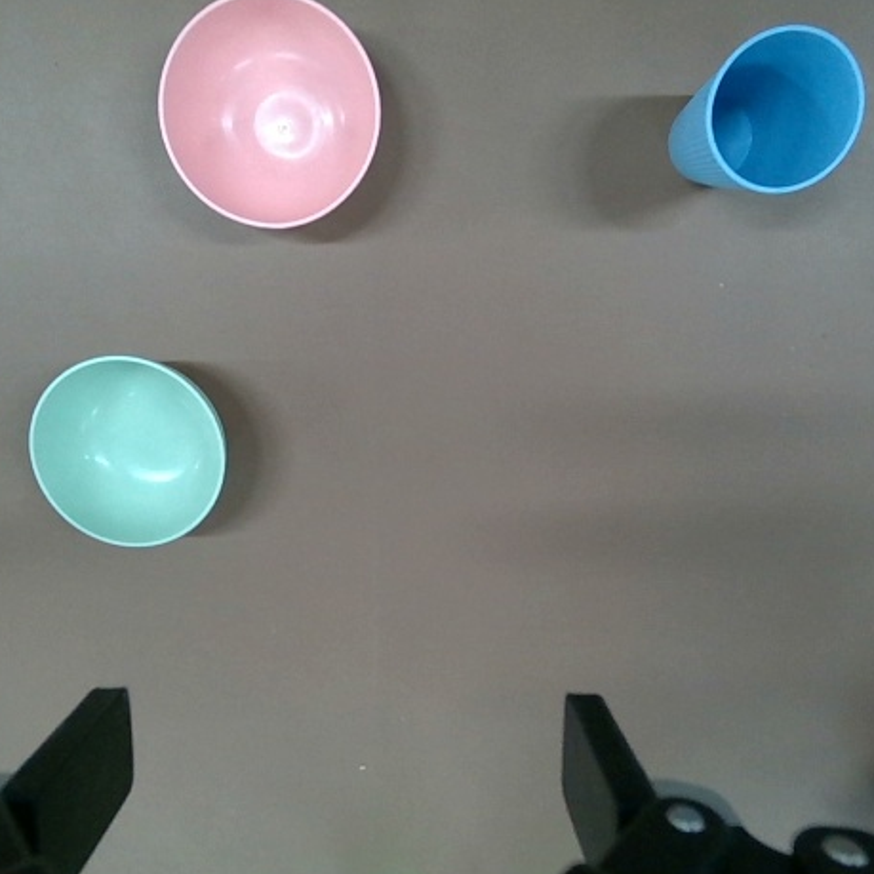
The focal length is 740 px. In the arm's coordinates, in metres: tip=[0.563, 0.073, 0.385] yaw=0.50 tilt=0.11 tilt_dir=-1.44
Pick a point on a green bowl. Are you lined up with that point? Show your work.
Green bowl: at (124, 437)
Going straight down, the gripper lands at: (403, 407)
Gap right in the image ~ -0.205 m
Gap up in the image ~ -0.018 m
Image right, in the arm's axes = (cos(yaw), sin(yaw)) = (cos(0.50), sin(0.50)) = (0.878, 0.479)
Image up, in the arm's axes = (-sin(yaw), cos(yaw)) = (-0.479, 0.878)
Move = gap right * image right + gap up * image up = -0.205 * (0.878, 0.479) + (-0.018) * (-0.479, 0.878) = (-0.171, -0.114) m
New position = tip + move = (0.563, 0.073) + (-0.171, -0.114) = (0.392, -0.041) m
Distance to move = sqrt((-0.171)**2 + (-0.114)**2) = 0.206 m
Lined up (within 0.02 m)? 0.206 >= 0.02, so no
